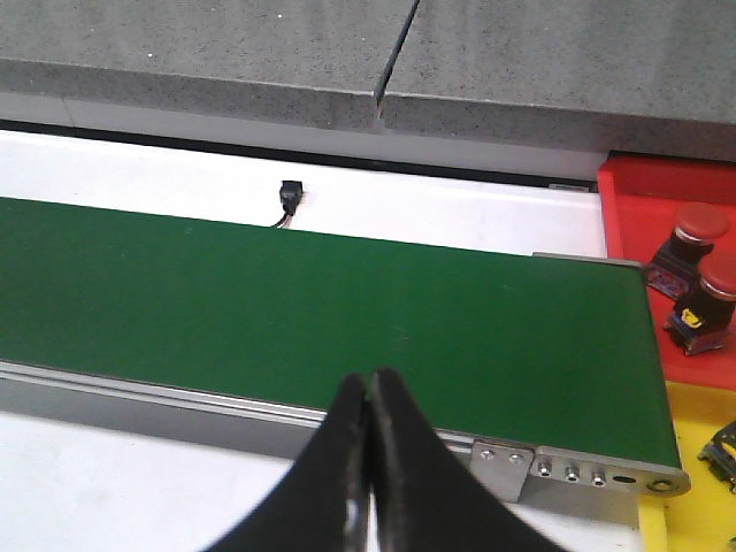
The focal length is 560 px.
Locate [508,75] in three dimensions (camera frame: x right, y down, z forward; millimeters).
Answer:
(137, -179, 543)

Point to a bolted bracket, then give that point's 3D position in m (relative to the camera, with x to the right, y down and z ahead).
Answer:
(542, 466), at (0.098, 0.112, 0.314)

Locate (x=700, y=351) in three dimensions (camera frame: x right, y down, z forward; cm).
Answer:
(24.9, 6.5, 42.3)

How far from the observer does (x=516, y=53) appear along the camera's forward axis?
57.5 cm

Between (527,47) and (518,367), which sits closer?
(518,367)

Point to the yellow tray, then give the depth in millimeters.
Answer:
(688,419), 391 millimeters

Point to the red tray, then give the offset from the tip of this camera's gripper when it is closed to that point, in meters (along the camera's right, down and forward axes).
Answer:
[645,191], offset (0.268, -0.101, 0.434)

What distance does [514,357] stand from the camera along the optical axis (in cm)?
35.3

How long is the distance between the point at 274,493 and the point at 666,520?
361mm

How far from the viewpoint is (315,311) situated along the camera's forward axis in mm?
383

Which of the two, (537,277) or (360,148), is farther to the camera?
(360,148)

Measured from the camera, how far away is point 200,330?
374mm

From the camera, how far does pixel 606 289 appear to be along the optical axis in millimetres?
389

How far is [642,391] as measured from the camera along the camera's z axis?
0.335 m

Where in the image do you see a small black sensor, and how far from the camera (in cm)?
[288,198], 55.8 cm

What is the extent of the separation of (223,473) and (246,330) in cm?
9.7

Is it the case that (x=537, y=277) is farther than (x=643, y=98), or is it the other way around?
(x=643, y=98)

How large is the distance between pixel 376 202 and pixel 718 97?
12.61 inches

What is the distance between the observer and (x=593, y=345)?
0.358 meters

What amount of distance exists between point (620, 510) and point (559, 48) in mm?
435

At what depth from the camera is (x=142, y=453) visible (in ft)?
1.281
